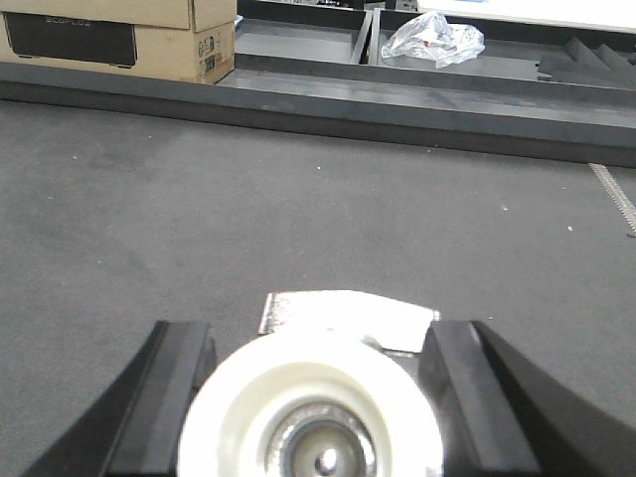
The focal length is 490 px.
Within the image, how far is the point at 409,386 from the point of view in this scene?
9.8 centimetres

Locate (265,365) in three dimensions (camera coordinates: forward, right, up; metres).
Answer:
(0.102, -0.011, -0.029)

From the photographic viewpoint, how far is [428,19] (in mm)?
1630

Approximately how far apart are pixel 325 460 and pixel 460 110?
0.85 meters

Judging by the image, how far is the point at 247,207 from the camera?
742 millimetres

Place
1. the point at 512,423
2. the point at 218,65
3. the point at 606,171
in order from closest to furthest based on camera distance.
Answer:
the point at 512,423 → the point at 606,171 → the point at 218,65

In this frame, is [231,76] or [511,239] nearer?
[511,239]

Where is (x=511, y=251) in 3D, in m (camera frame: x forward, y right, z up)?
(0.694, 0.271, -0.041)

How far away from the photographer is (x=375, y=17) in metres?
1.74

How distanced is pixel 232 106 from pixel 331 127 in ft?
0.61

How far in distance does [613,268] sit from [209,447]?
727 millimetres

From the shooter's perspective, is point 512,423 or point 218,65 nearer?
point 512,423

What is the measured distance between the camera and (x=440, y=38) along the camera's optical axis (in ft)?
5.14

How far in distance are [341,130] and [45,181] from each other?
496 mm

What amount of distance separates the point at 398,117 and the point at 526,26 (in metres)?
1.19

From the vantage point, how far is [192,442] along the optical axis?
85mm

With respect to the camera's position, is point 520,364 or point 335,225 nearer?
point 520,364

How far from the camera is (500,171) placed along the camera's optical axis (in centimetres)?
87.0

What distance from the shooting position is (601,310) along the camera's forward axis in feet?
2.01

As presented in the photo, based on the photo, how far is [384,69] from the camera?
1.17m

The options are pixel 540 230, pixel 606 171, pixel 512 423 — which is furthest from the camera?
pixel 606 171

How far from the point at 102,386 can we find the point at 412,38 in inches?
55.73

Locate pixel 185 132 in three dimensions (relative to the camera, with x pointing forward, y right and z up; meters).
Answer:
(0.905, -0.243, 0.165)
